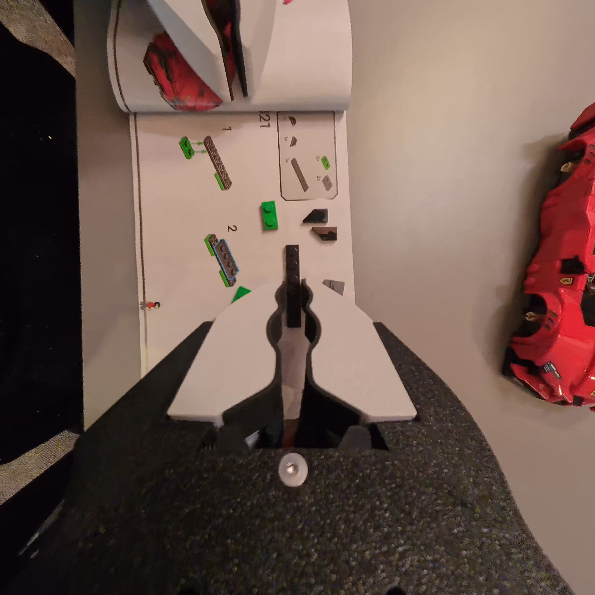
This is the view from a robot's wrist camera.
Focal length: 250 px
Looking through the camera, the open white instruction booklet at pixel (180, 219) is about 147 mm away.
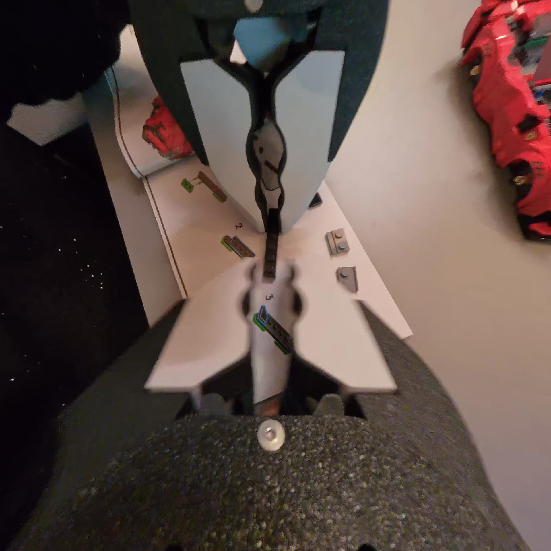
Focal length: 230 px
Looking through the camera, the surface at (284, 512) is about 40 mm away.
